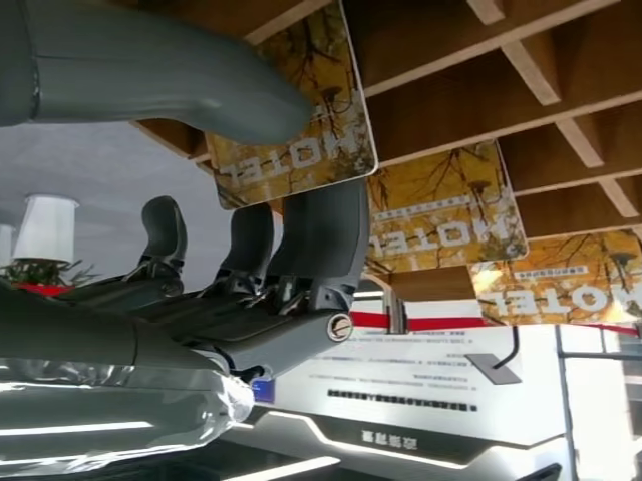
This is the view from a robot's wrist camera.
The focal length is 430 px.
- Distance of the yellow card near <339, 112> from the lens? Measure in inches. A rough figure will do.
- About 4 in.
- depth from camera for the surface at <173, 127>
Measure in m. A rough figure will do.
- About 0.13 m.
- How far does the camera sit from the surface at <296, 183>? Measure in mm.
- About 114 mm.
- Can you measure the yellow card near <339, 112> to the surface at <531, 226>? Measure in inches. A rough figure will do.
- About 3 in.
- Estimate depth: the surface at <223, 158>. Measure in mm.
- About 124 mm.
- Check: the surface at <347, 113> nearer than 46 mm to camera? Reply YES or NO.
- NO.
